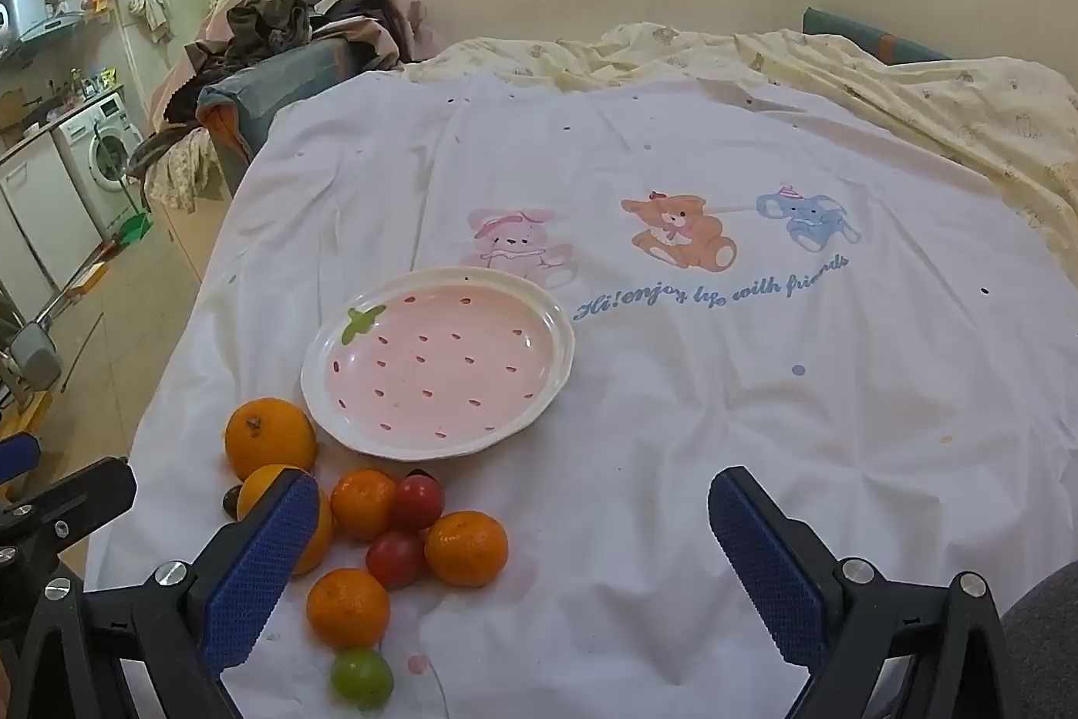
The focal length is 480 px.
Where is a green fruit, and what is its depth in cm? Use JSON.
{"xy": [363, 679], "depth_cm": 16.7}
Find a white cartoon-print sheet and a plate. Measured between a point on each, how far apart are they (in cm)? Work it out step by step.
White cartoon-print sheet: at (796, 295), depth ≈ 35.7 cm
Plate: at (445, 362), depth ≈ 36.3 cm
Gap in the image plane ≈ 30.0 cm
Depth gap = 36.3 - 35.7 = 0.6 cm
Distance = √(gap in the image plane² + depth gap²) = √(30.0² + 0.6²) = 30.0 cm
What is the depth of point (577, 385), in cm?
32.5
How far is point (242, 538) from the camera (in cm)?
7.6
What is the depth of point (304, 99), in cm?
65.8
